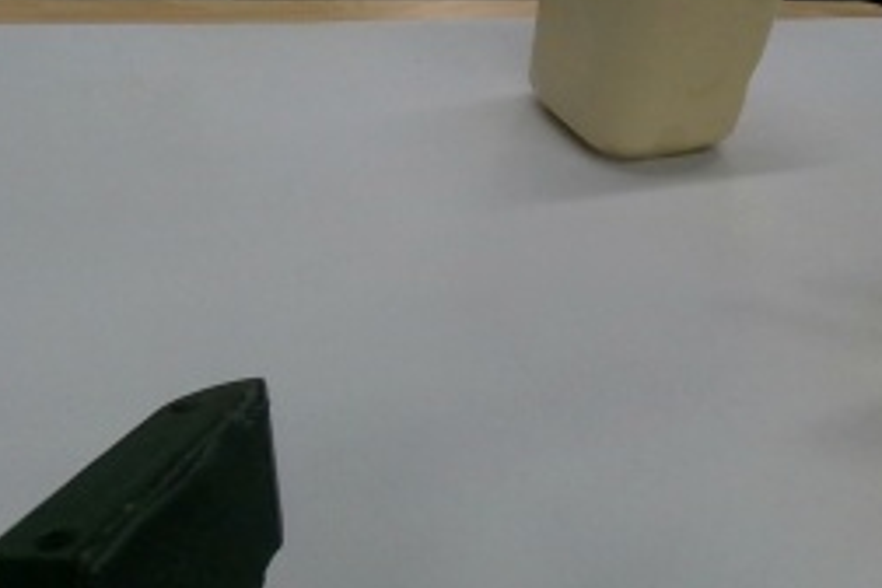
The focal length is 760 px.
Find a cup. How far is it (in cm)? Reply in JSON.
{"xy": [656, 40], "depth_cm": 29.3}
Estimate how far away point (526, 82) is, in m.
0.389
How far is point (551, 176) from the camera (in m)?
0.321
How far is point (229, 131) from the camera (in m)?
0.309
